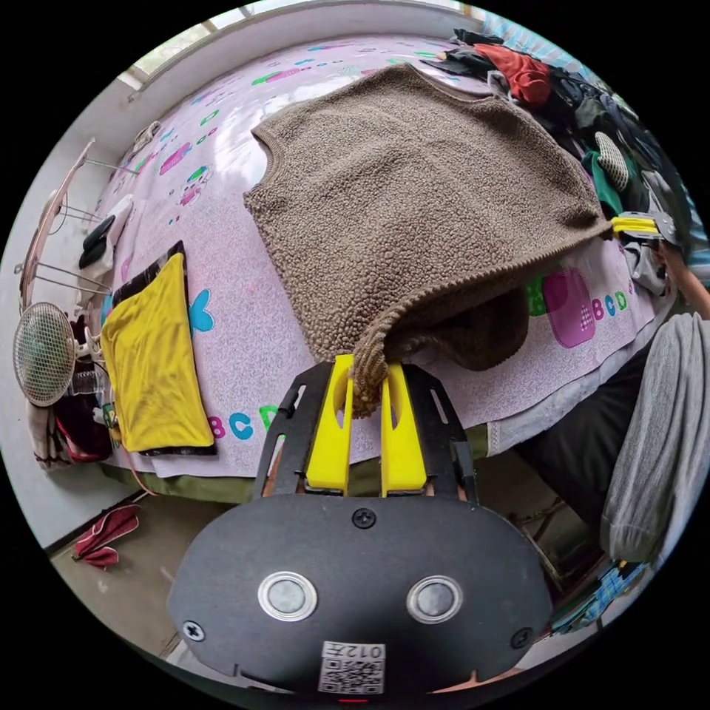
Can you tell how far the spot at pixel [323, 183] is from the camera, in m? 0.234
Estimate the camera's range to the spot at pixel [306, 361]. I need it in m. 0.243
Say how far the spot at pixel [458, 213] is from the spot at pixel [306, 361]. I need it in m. 0.283
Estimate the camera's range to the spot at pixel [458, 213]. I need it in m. 0.222
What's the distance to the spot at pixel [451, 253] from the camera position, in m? 0.226
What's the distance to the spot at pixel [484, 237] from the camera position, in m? 0.217
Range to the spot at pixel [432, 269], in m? 0.218
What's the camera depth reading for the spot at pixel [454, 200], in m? 0.222
